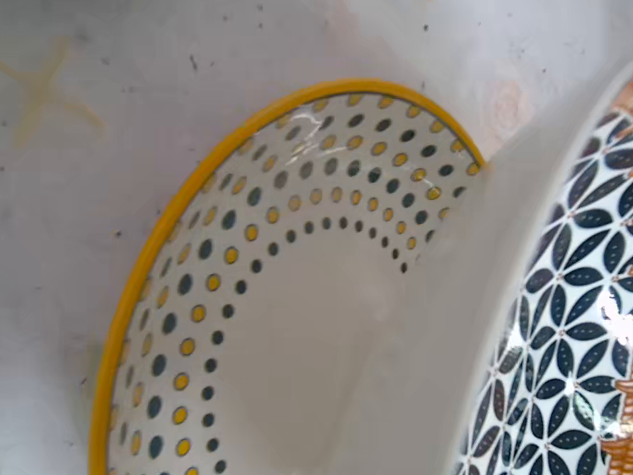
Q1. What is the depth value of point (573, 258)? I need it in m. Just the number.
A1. 0.168

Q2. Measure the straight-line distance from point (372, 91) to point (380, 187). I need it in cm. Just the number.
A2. 5.2

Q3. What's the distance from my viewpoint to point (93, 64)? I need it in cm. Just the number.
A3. 14.1

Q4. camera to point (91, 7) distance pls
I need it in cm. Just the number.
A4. 14.0

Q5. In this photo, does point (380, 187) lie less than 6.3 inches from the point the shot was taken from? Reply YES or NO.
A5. NO

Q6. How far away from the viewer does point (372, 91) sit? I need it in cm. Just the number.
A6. 16.5

